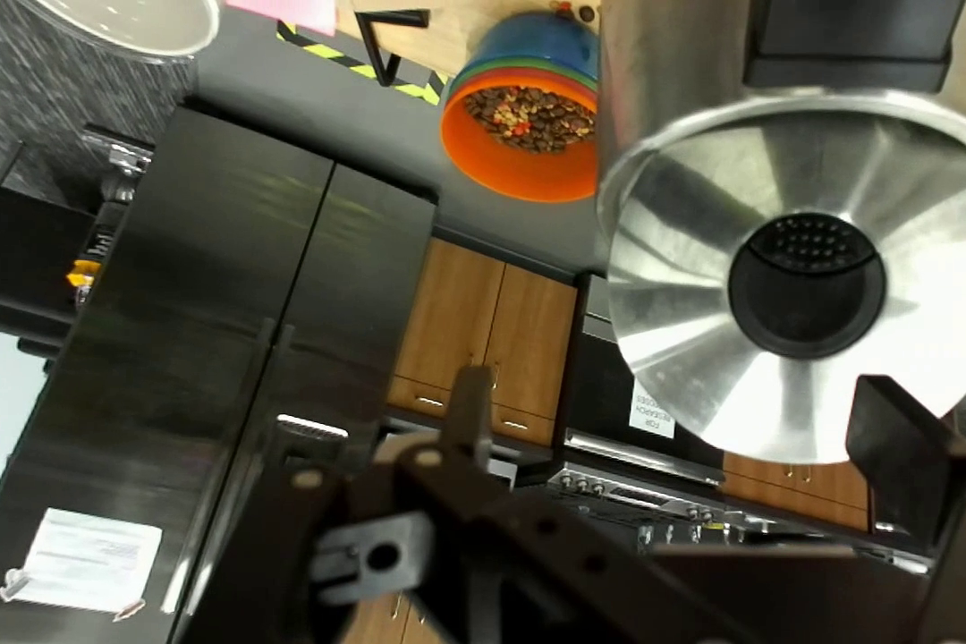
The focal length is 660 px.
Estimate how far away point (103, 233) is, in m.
2.274
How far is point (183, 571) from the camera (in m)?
1.794
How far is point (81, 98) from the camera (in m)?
2.107
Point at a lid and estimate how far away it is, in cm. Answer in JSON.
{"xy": [812, 265], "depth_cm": 18.3}
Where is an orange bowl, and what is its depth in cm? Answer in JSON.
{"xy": [534, 177], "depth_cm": 49.8}
